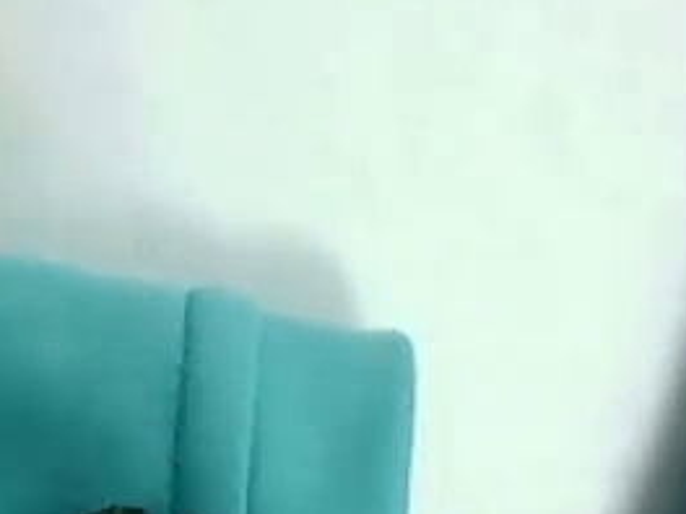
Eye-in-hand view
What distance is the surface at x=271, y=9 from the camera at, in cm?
14 centimeters
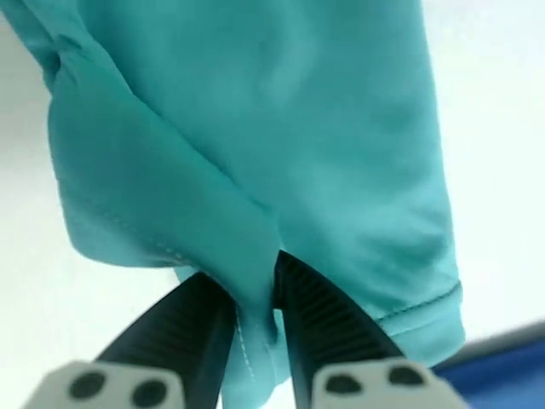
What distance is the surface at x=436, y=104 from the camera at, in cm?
14 centimeters
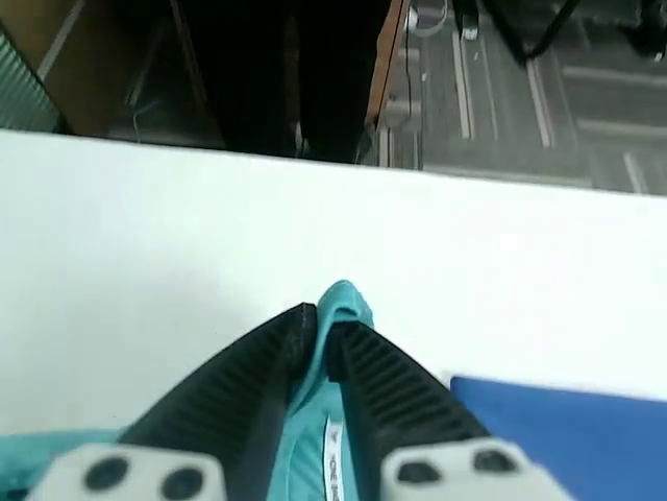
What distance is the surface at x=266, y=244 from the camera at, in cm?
33 centimeters
